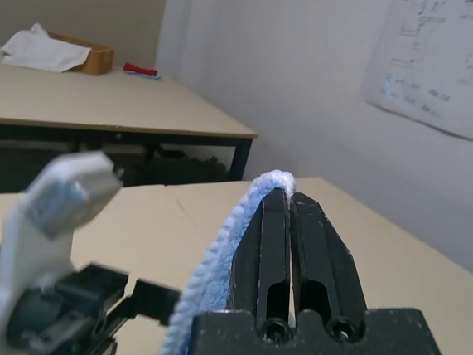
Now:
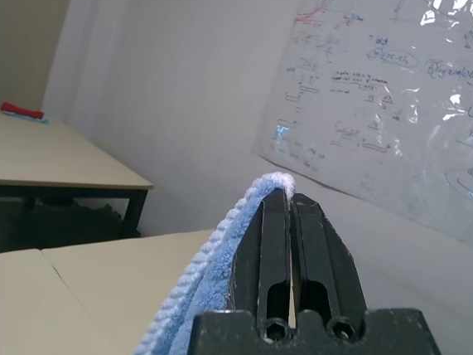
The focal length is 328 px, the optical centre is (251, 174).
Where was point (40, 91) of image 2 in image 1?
[152, 52]
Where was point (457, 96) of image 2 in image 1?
out of view
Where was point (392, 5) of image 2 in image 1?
out of view
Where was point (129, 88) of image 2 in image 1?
[231, 41]
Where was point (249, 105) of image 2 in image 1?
[357, 46]
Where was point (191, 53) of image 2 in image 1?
out of view
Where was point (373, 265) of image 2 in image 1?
out of view
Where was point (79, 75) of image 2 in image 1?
[184, 33]
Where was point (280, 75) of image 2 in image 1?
[395, 7]
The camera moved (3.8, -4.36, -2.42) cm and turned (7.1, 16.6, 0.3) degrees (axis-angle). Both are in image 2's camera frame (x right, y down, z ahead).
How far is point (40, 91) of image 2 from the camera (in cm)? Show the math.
In image 1: (152, 52)
Lens distortion: small
Corrected for the turn = (152, 52) rotated by (-7.1, -16.6, -0.3) degrees = (41, 84)
Disparity in y = 84 − 91 = -7 px, too small to triangulate
Estimated depth ≈ 215.9 cm
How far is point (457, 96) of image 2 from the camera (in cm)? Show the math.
In image 1: out of view, so can't triangulate
Estimated depth ≈ 111.8 cm
